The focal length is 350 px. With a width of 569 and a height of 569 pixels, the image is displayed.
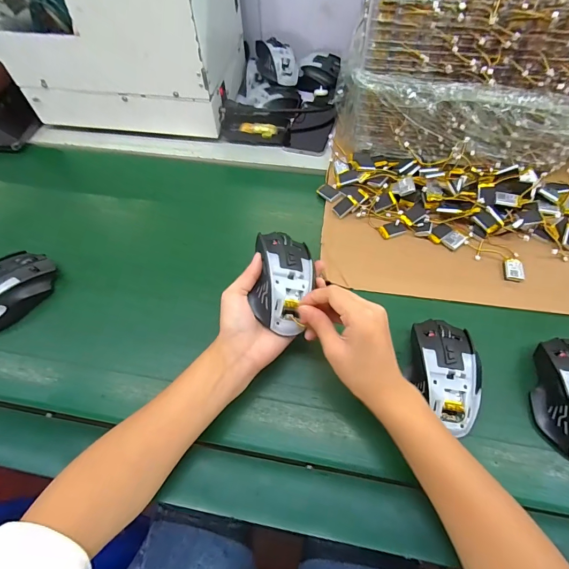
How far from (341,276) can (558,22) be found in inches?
14.29

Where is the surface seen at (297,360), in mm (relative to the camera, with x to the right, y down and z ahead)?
(15, 90, 411)

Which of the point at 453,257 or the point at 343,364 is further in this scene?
the point at 453,257

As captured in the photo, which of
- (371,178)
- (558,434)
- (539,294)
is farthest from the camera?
(371,178)

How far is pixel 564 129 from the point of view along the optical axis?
45.3 centimetres

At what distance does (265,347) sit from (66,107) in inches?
22.39

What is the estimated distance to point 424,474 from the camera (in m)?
0.28

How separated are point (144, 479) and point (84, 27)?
56.5 cm

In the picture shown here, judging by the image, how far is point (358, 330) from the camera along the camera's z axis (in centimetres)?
28.3

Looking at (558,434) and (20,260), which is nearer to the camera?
(558,434)

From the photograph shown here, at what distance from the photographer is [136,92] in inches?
20.87

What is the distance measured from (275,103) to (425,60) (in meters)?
0.27

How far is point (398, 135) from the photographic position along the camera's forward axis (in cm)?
50.0

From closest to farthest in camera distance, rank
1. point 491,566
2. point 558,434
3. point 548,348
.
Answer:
point 491,566, point 558,434, point 548,348

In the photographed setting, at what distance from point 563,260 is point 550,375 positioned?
0.588 feet

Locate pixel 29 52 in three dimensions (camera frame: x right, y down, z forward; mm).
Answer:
(-381, -346, 513)

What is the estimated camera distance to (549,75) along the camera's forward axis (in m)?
0.41

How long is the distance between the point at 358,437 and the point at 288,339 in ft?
0.38

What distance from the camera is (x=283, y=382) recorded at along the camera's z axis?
0.38m

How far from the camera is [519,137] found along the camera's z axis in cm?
47.7

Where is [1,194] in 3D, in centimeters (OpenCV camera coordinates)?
(-50.0, -16.0, 60.9)

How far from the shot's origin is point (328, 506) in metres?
0.30

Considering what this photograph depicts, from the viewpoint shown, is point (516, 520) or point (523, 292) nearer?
point (516, 520)
